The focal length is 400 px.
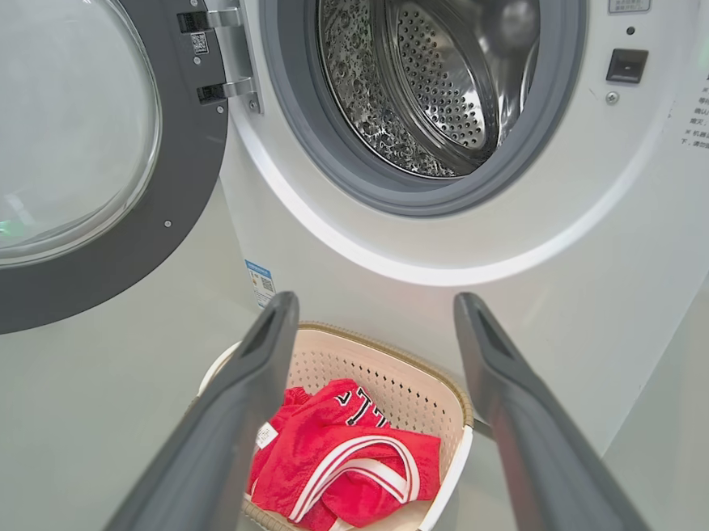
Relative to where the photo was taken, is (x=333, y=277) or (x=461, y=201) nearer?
(x=461, y=201)

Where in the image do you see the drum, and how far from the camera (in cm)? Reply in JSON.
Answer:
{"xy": [440, 66], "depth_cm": 74.2}

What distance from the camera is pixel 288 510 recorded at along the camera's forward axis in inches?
15.21

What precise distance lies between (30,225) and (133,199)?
0.314ft

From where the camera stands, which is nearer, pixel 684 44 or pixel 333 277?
pixel 684 44

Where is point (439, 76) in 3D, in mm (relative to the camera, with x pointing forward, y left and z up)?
(751, -156, 348)

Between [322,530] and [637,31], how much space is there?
0.52m

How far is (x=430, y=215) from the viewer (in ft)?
1.41

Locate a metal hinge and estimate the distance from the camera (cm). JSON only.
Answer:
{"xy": [230, 49], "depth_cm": 46.6}

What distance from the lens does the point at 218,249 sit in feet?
3.27

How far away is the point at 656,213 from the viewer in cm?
28.8

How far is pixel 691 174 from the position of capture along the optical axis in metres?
0.27

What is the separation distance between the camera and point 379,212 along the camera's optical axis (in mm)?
469

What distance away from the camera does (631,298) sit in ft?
1.07

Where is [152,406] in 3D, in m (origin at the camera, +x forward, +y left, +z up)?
(0.613, 0.321, -0.223)

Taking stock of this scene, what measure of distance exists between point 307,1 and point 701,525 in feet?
2.51

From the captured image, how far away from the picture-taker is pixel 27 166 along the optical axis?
0.36m

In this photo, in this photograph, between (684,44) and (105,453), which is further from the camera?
(105,453)

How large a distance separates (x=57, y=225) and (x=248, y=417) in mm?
417
